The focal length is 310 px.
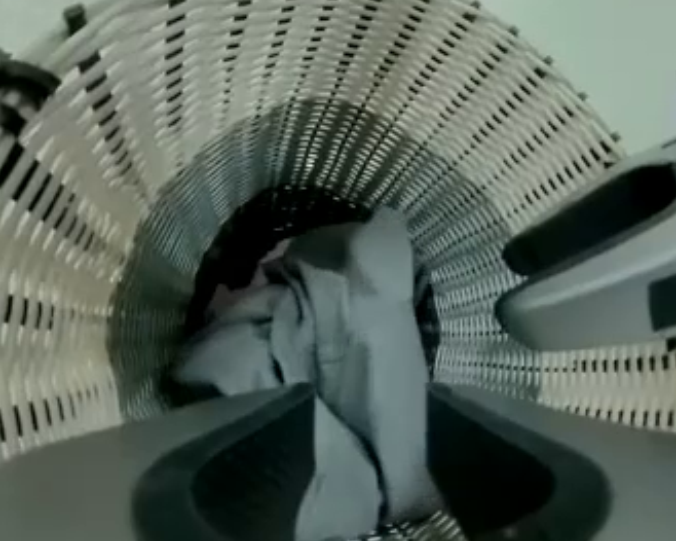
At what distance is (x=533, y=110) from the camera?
0.653 ft

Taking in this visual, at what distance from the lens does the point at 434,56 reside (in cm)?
22.0

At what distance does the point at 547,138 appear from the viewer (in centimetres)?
20.4

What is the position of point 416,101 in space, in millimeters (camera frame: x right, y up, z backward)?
(72, 160, -261)

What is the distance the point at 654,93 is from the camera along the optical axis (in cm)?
16.5

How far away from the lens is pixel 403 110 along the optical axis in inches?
10.81

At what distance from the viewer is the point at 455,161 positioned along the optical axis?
0.920ft

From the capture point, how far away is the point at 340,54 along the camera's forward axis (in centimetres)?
23.2

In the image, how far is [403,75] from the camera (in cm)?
24.5

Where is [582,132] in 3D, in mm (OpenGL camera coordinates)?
(187, 104, -180)

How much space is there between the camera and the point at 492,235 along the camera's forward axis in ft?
0.971
